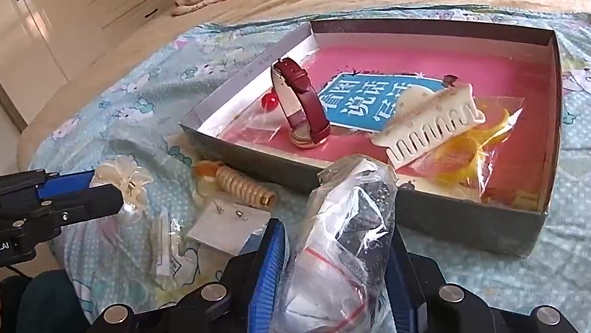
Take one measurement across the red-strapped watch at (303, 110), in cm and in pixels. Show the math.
Actual size ~ 7.1 cm
Edge pixels: (285, 58), (315, 145)
Size in the image = sqrt((315 - 285)**2 + (145 - 58)**2) = 92 px
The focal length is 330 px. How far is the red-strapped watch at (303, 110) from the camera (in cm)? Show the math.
Distance = focal length * actual size / size in the image = 330 * 7.1 / 92 = 25.5 cm
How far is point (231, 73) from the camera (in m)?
0.41
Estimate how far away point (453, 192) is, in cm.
19.9
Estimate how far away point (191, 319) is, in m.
0.06
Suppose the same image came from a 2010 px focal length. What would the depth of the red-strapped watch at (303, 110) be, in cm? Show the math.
Distance = focal length * actual size / size in the image = 2010 * 7.1 / 92 = 155.1 cm
